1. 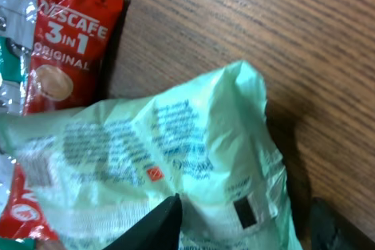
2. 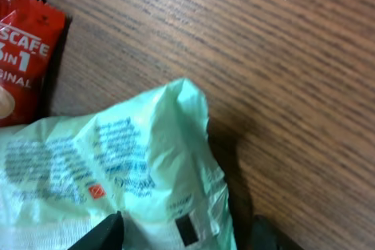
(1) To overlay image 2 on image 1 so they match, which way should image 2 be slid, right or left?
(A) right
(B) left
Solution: A
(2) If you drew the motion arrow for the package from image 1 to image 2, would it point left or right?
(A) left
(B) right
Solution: A
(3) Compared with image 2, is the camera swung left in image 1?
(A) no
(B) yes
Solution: B
